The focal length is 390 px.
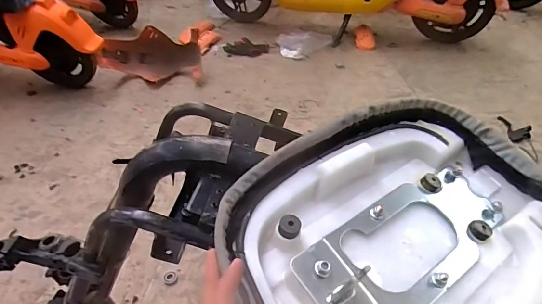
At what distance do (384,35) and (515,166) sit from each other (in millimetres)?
1636

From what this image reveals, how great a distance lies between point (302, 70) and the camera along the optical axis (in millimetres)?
1688

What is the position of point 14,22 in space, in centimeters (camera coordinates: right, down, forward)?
(-96.6, -48.9, 145.2)

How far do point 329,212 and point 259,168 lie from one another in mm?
86

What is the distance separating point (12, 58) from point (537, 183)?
70.06 inches

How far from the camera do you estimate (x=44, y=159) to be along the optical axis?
136.1cm

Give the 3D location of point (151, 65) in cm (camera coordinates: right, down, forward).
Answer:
(-55.7, -40.5, 179.6)

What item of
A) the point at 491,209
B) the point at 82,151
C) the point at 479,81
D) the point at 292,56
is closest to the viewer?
the point at 491,209

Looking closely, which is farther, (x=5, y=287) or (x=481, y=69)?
(x=481, y=69)

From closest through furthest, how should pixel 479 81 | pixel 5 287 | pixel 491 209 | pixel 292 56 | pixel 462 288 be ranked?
pixel 462 288 → pixel 491 209 → pixel 5 287 → pixel 479 81 → pixel 292 56

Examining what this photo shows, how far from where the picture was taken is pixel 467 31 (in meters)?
1.77

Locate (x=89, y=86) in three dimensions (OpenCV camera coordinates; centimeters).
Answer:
(-79.3, -28.8, 168.7)

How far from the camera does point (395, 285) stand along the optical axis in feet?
1.14

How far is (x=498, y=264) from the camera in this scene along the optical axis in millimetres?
386

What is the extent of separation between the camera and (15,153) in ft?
4.59

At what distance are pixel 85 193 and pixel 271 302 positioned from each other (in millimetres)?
973

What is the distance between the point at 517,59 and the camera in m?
1.66

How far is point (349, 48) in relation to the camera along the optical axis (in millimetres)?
1891

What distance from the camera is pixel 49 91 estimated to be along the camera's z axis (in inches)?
66.08

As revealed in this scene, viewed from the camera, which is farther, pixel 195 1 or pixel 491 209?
pixel 195 1

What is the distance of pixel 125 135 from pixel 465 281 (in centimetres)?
121.4

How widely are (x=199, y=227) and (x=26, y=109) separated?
61.99 inches

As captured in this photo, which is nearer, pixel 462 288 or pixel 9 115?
pixel 462 288
